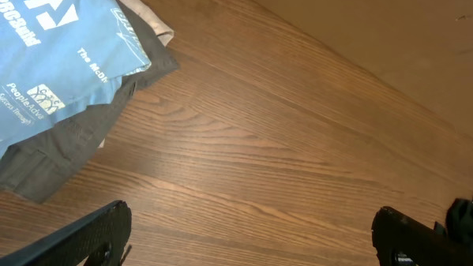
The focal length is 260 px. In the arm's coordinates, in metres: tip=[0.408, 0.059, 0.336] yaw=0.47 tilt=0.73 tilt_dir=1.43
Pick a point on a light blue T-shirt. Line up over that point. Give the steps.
Light blue T-shirt: at (71, 48)
Spot straight below the gripper: (150, 169)
Error right in the image ≈ -0.102 m
Error up in the image ≈ 0.139 m
Image right, in the arm's axes = (cos(yaw), sin(yaw)) = (cos(0.47), sin(0.47)) = (0.892, 0.453)
Image up, in the arm's axes = (-sin(yaw), cos(yaw)) = (-0.453, 0.892)
Move = error right × image right + error up × image up = -0.102 × (0.892, 0.453) + 0.139 × (-0.453, 0.892) = (-0.154, 0.078) m
New position = tip + move = (0.408, 0.059) + (-0.154, 0.078) = (0.254, 0.137) m
Distance to move = √((-0.154)² + 0.078²) = 0.173 m
Lined up already (within 0.02 m)? 0.173 ≥ 0.02, so no
